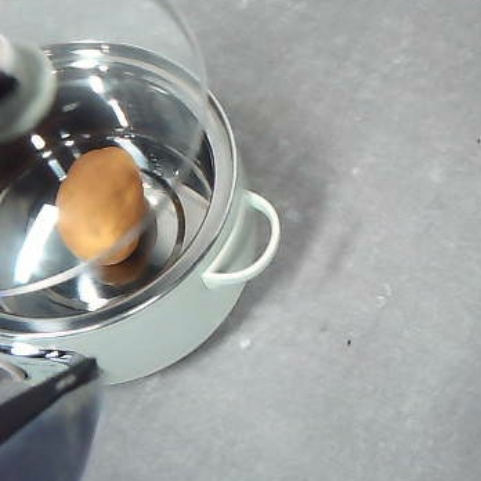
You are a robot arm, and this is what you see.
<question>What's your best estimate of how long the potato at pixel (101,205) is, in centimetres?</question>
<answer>Approx. 9.0 cm</answer>
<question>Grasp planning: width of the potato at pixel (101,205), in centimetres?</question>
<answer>Approx. 6.4 cm</answer>
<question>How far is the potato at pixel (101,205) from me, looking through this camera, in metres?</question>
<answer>Approx. 0.449 m</answer>
